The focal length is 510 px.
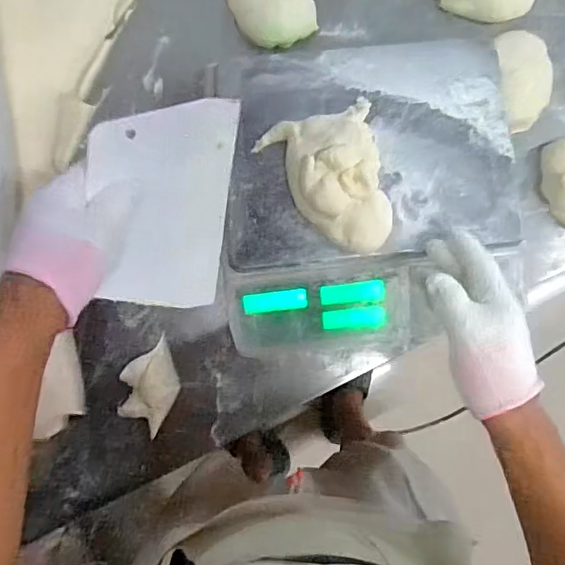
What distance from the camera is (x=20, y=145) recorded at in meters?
0.59

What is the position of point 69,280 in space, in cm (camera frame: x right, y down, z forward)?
(-15.0, -0.2, 37.2)

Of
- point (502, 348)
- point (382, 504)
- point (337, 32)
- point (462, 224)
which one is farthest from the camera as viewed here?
point (337, 32)

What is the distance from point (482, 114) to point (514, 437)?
327mm

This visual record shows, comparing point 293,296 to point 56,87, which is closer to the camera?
point 293,296

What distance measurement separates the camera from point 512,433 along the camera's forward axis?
38.2 cm

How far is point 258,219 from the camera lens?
1.745 feet

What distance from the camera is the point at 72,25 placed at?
63.0 cm

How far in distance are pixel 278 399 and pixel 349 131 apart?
1.065 ft

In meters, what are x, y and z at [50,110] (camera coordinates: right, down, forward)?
(-0.278, -0.208, 0.615)

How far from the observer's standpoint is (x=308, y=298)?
1.840 feet

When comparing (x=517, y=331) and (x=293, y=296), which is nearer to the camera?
(x=517, y=331)

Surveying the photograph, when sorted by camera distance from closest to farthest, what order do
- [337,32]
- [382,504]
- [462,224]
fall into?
[462,224] < [382,504] < [337,32]

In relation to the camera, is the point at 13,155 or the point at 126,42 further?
the point at 126,42

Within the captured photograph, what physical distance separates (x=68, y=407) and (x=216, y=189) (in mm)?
339

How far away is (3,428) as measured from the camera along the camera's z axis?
0.36 metres

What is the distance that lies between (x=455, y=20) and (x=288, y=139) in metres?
0.32

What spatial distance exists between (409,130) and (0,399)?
434 millimetres

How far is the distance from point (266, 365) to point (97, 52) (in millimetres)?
454

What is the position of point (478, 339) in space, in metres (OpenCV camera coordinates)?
(0.152, 0.043, 0.392)

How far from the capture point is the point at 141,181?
405 mm

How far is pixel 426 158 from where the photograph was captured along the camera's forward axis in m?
0.52

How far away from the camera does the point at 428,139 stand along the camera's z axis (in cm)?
52.5
